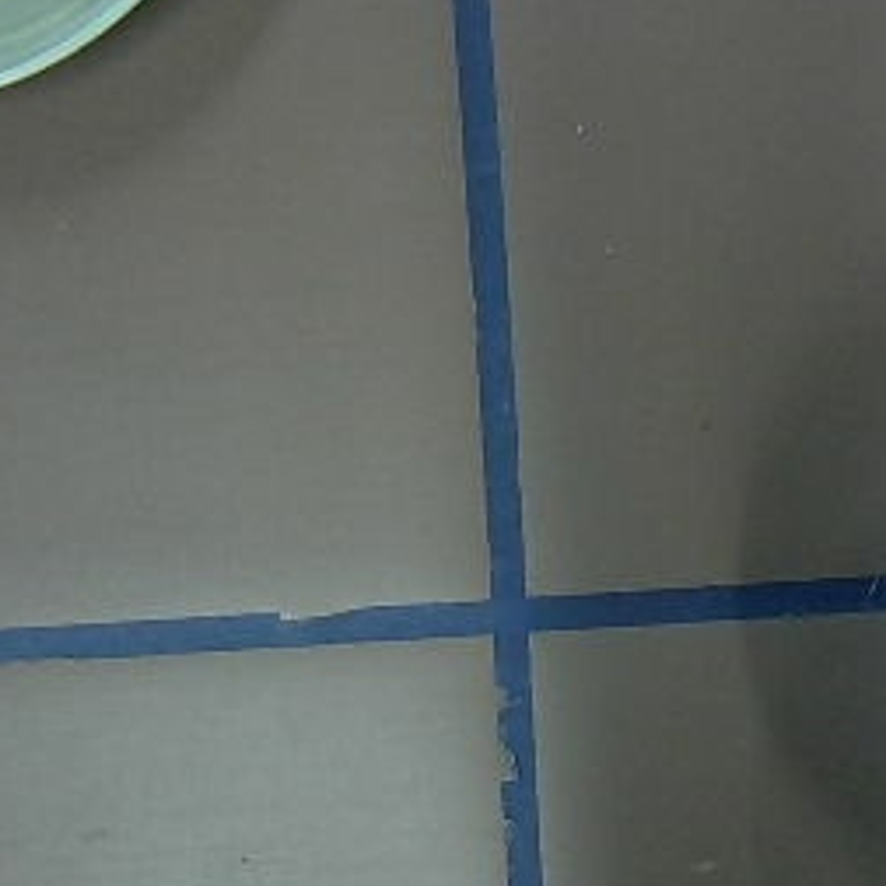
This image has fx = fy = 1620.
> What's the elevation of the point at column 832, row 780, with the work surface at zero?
0.0 cm
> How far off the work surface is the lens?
45.1 cm
